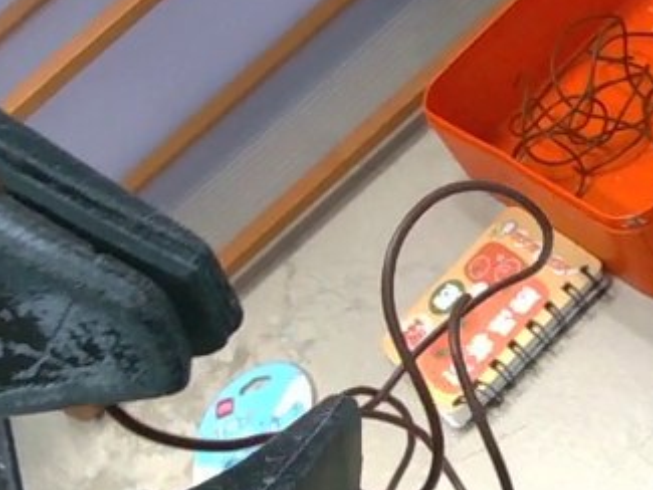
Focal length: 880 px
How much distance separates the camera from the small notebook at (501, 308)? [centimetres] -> 42.5 centimetres
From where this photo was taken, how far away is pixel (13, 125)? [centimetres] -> 10.8 centimetres
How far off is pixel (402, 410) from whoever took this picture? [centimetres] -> 43.6 centimetres
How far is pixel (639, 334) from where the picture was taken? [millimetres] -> 379 millimetres
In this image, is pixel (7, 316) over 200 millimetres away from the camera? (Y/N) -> N
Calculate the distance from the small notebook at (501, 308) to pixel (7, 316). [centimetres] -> 34.6 centimetres
